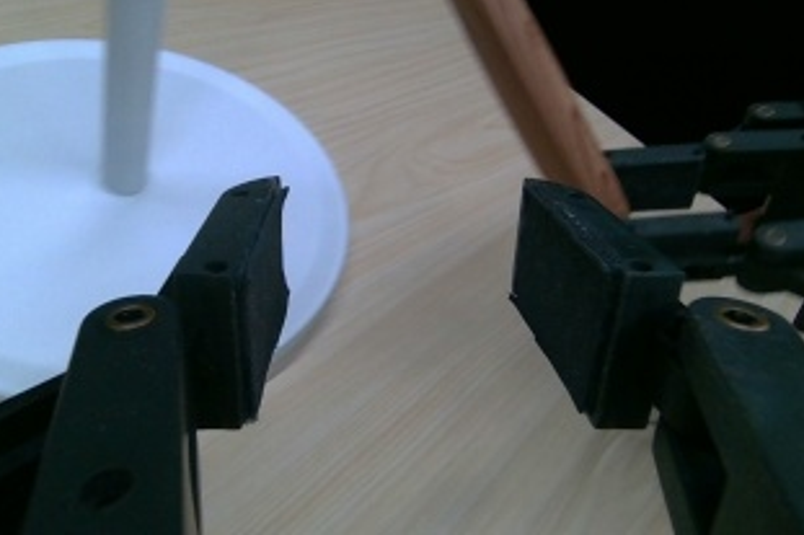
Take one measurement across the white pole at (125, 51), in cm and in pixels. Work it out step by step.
Real span ≈ 1.7 cm
Edge pixels: (106, 50), (155, 55)
Span in the image = √((155 − 106)² + (55 − 50)²) = 49 px
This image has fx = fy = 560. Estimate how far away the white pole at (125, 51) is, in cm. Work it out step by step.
Depth = focal length × real span / span in the image = 560 × 1.7 / 49 = 19.4 cm
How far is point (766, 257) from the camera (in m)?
0.146
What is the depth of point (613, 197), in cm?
16.1
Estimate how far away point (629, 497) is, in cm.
24.2
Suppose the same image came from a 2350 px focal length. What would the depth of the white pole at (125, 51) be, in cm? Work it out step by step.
Depth = focal length × real span / span in the image = 2350 × 1.7 / 49 = 81.5 cm
